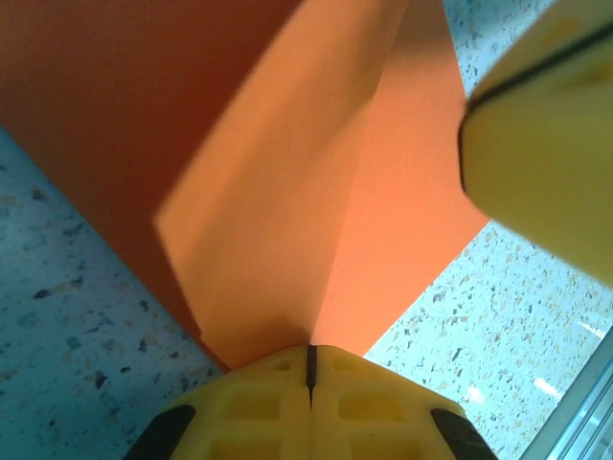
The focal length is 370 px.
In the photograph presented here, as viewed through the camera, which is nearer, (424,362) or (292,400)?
(292,400)

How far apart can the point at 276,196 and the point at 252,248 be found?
0.012 m

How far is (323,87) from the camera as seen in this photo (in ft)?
0.263

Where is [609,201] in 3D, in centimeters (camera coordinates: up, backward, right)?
(0.3, -3.9, 3.2)

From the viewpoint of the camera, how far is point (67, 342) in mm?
64

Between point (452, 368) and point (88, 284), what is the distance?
0.121 meters

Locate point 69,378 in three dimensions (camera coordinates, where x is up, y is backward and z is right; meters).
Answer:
(-0.026, -0.066, -0.042)

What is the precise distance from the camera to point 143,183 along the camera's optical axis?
0.208 feet

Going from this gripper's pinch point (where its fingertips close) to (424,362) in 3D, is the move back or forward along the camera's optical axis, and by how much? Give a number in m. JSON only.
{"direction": "forward", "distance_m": 0.030}

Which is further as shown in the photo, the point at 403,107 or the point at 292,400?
the point at 403,107

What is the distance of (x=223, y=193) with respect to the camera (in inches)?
2.81

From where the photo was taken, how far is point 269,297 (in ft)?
0.275

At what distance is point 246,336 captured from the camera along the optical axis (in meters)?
0.082

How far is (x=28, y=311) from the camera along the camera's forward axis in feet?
0.198

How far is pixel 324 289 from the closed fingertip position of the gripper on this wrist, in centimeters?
1.9

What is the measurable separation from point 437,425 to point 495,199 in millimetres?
35

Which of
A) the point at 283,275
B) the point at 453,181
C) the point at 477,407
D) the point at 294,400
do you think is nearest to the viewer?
the point at 294,400

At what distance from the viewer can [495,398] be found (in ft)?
0.512

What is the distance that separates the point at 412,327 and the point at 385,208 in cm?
4.2

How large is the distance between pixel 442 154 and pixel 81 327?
3.83 inches

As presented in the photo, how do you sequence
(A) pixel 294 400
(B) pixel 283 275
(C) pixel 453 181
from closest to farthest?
(A) pixel 294 400
(B) pixel 283 275
(C) pixel 453 181

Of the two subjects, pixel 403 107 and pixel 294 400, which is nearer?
pixel 294 400

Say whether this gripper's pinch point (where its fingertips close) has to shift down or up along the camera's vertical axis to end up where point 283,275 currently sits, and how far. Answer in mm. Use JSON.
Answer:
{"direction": "up", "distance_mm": 24}

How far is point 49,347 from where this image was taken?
0.063m

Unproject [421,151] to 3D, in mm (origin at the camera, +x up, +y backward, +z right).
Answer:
(21, -102, 32)

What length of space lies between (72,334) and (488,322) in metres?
0.135

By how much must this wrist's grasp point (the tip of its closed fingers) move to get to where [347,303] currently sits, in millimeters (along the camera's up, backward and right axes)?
(15, -5, 9)
